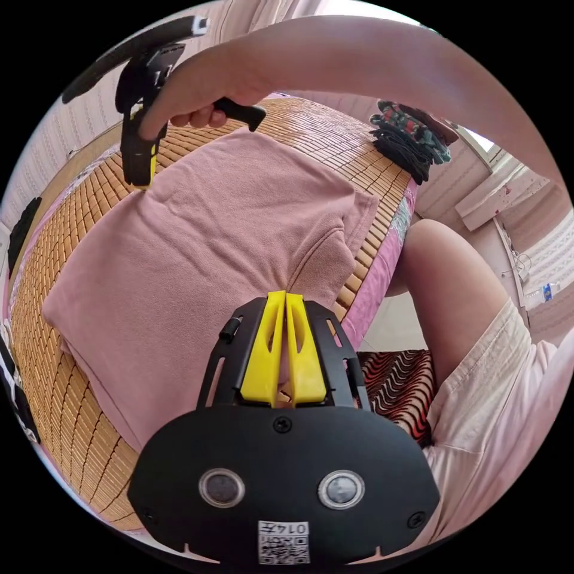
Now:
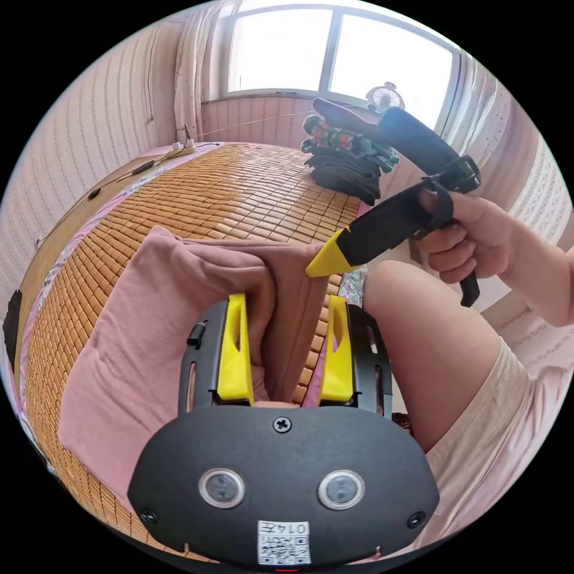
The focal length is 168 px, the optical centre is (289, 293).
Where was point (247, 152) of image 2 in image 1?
[314, 109]
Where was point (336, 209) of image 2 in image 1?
[390, 175]
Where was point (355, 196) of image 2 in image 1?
[408, 172]
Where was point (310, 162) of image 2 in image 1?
[374, 132]
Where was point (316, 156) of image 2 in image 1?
[382, 130]
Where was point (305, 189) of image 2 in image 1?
[368, 150]
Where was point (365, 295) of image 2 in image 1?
[406, 238]
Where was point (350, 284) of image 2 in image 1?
[399, 222]
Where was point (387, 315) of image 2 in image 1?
[423, 250]
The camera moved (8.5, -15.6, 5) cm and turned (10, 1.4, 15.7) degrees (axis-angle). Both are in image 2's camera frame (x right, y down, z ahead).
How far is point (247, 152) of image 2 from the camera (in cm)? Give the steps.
Match in image 1: (314, 109)
Lens distortion: too large to triangulate
Estimated depth ≈ 71.9 cm
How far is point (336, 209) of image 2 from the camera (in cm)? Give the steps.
Match in image 1: (390, 175)
Lens distortion: too large to triangulate
Estimated depth ≈ 44.3 cm
